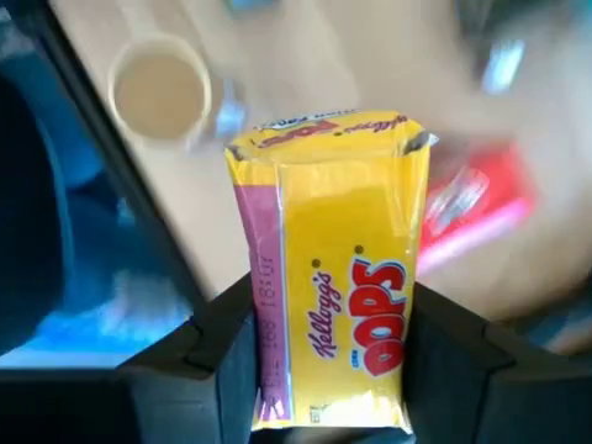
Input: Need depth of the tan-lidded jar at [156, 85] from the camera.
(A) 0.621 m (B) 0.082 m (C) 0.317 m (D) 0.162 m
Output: C
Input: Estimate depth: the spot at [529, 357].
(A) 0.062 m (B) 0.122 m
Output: A
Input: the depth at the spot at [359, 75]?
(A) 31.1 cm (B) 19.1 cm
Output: A
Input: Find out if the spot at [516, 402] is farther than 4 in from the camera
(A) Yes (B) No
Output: B
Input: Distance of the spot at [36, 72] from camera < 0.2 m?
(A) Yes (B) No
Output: B
